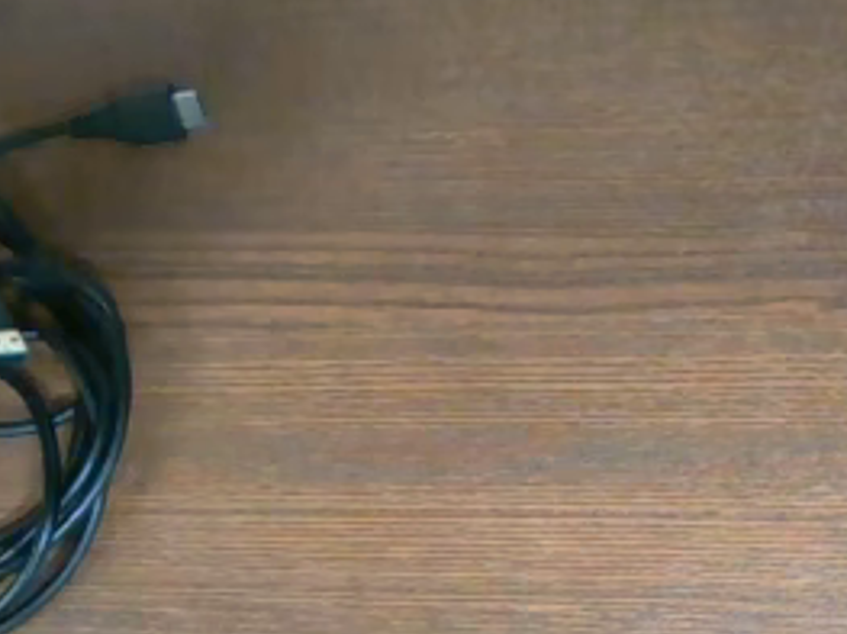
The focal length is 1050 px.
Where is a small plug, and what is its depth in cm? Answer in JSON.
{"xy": [149, 117], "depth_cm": 39.2}
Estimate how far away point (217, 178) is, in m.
0.40
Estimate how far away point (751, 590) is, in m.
0.35
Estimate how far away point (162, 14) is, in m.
0.41
